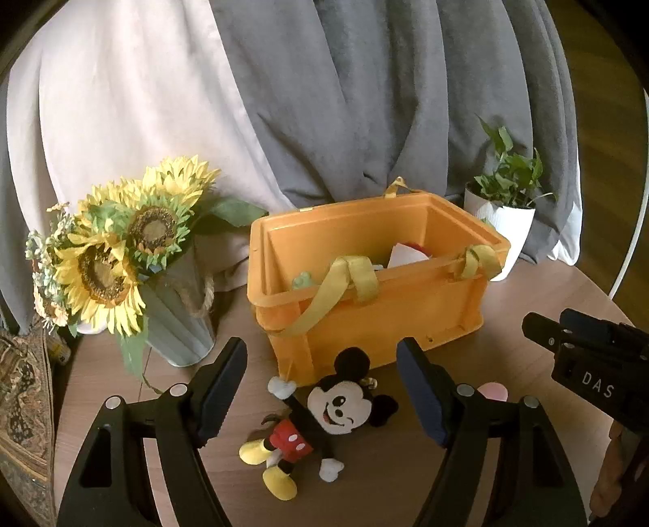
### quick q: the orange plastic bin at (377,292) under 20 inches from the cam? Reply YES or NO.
YES

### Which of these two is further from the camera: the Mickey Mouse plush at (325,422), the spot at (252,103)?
spot at (252,103)

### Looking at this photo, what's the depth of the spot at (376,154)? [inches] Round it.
15

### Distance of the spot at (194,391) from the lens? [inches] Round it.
3

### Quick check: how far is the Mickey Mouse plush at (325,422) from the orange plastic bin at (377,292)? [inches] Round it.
5

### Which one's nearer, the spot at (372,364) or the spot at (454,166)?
spot at (372,364)

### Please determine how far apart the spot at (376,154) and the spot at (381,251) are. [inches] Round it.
6

